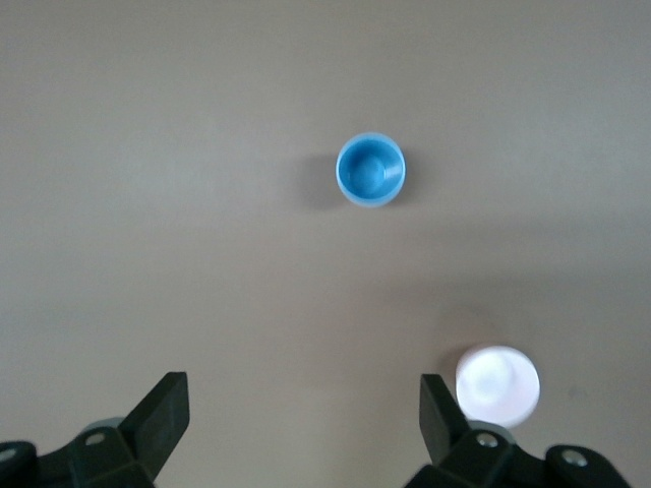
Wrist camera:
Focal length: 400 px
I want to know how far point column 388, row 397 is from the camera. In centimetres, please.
62.4

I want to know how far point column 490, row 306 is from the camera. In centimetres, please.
59.8

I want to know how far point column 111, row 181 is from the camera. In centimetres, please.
59.5

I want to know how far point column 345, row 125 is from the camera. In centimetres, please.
57.1

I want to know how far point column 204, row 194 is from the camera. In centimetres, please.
59.2

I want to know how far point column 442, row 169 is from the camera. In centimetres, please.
57.4

